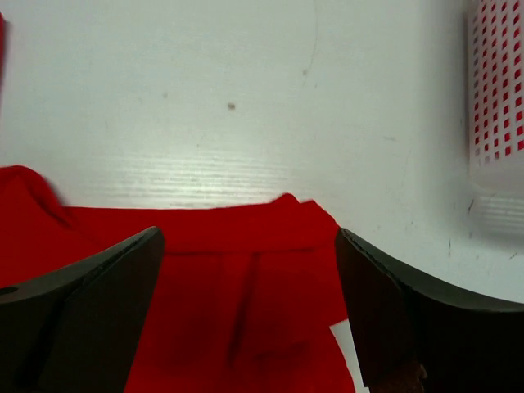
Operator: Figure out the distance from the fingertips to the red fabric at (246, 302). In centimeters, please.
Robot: 12.3 centimetres
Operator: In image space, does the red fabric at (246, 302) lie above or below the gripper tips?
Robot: below
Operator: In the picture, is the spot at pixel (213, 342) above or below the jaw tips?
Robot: below
